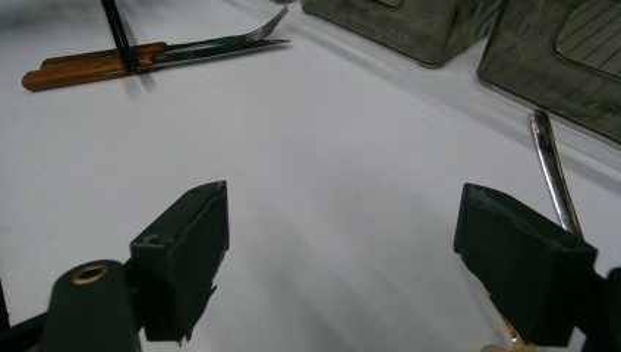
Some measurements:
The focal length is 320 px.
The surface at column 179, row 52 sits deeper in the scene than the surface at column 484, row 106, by 6.0 cm.
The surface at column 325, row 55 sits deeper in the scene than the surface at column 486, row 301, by 12.0 cm.
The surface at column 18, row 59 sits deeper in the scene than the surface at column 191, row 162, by 10.0 cm.
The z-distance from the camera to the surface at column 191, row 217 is 7.2 cm.
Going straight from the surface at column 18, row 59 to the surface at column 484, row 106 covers 38.2 cm.
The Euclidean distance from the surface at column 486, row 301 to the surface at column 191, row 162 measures 16.0 cm.
